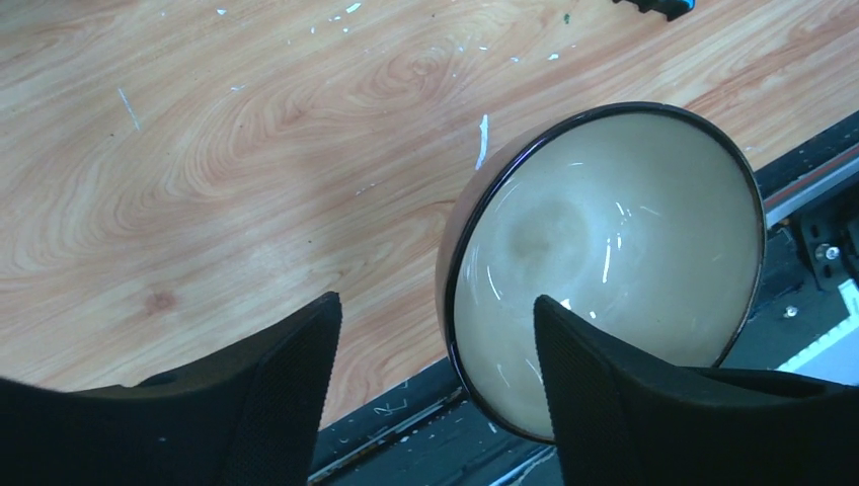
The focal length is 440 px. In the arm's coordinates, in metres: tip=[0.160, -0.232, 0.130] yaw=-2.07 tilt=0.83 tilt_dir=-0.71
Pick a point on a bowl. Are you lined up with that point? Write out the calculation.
Bowl: at (607, 220)
Where the gripper would land if it went straight down: (435, 301)
Error right in the picture ≈ 0.086 m
Error up in the picture ≈ 0.029 m
Picture right, in the arm's axes = (cos(yaw), sin(yaw)) = (cos(-2.07), sin(-2.07)) = (-0.479, -0.878)
Picture up, in the arm's axes = (-sin(yaw), cos(yaw)) = (0.878, -0.479)
Move = error right × picture right + error up × picture up = 0.086 × (-0.479, -0.878) + 0.029 × (0.878, -0.479) = (-0.016, -0.089) m
Target = tip + move = (0.160, -0.232) + (-0.016, -0.089) = (0.144, -0.321) m
Length of the move = √((-0.016)² + (-0.089)²) = 0.090 m
Lined up (within 0.02 m)? 0.090 ≥ 0.02, so no
